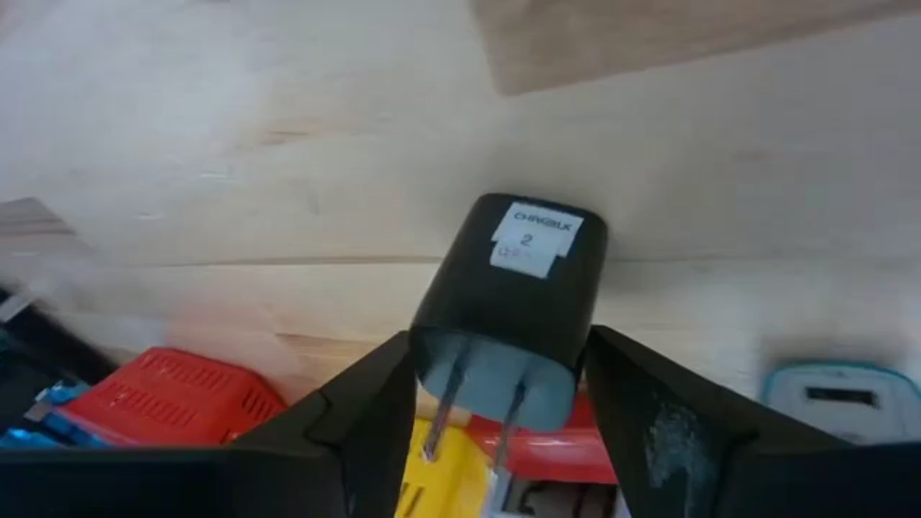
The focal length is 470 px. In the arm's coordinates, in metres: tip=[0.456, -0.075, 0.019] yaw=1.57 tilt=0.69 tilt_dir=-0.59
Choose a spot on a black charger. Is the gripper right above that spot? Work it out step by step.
Black charger: pixel (511, 308)
Going straight down, the gripper lands at: (506, 344)
Offset right in the image ≈ 0.001 m
Offset up in the image ≈ 0.022 m
Image right, in the arm's axes = (cos(yaw), sin(yaw)) = (cos(1.57), sin(1.57)) = (0.001, 1.000)
Image up, in the arm's axes = (-sin(yaw), cos(yaw)) = (-1.000, 0.001)
Move = offset right × image right + offset up × image up = 0.001 × (0.001, 1.000) + 0.022 × (-1.000, 0.001) = (-0.022, 0.001) m
New position = tip + move = (0.456, -0.075) + (-0.022, 0.001) = (0.434, -0.074) m
Distance to move = √((-0.022)² + 0.001²) = 0.022 m
Lined up (within 0.02 m)? 0.022 ≥ 0.02, so no
